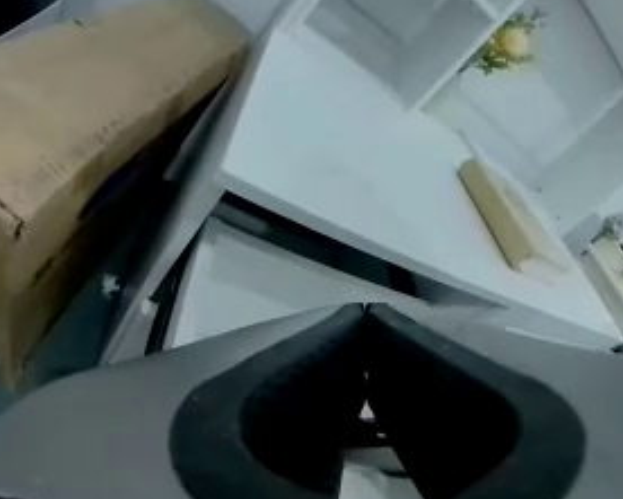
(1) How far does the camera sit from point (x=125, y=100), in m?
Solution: Maybe 0.323 metres.
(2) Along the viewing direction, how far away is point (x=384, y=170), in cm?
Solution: Looks like 41.0 centimetres.
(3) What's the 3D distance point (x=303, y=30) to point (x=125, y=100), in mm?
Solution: I'd say 373 millimetres.
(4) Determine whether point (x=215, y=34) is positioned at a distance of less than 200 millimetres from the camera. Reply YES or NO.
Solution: NO
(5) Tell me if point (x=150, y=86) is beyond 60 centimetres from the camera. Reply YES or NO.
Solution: NO
